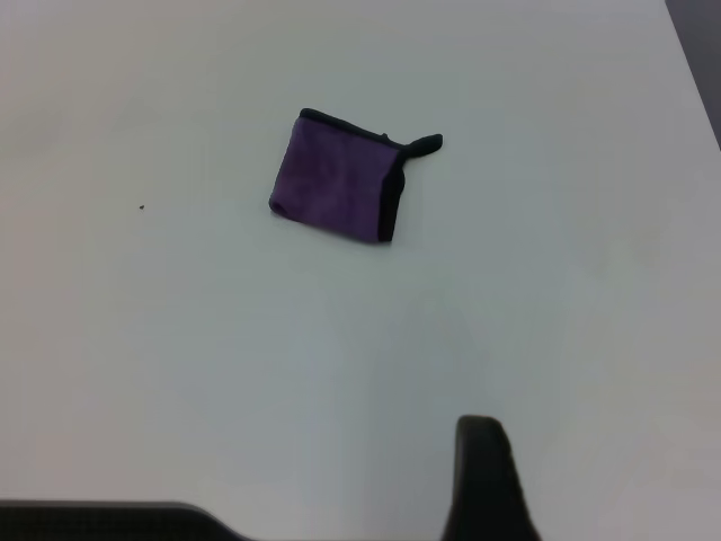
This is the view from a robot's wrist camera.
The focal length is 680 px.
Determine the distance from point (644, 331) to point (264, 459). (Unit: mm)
It comes to 303 millimeters.
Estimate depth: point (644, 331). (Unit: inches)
20.9 inches.
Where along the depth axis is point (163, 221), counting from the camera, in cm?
It's about 57.8 centimeters away.
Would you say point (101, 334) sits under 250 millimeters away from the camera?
no
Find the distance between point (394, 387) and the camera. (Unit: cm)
50.3 centimeters, roughly.
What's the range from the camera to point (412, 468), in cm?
Maybe 47.2 centimeters.
